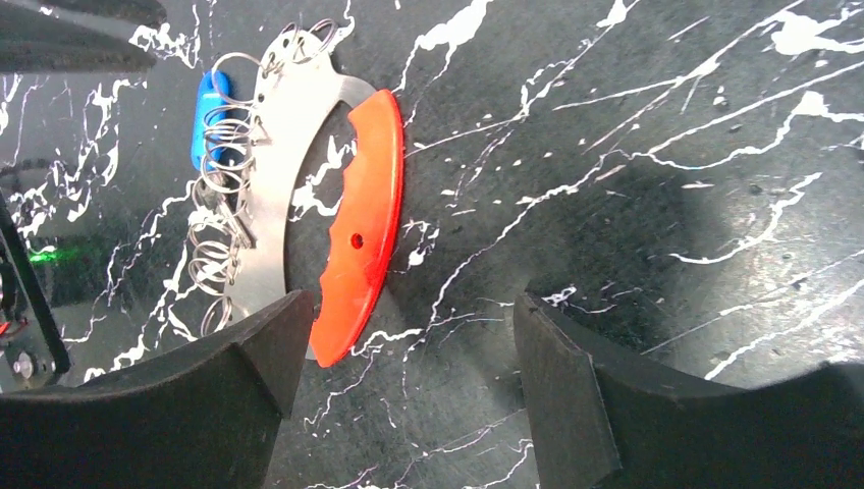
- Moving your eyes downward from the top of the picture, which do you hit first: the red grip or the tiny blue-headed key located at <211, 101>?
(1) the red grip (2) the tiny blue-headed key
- 2
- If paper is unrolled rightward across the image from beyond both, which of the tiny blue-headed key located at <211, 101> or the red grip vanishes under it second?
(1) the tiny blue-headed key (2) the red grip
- 2
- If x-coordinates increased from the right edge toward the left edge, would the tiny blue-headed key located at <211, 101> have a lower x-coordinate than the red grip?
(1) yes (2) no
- 2
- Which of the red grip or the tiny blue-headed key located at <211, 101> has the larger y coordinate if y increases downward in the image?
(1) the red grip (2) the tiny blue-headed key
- 1
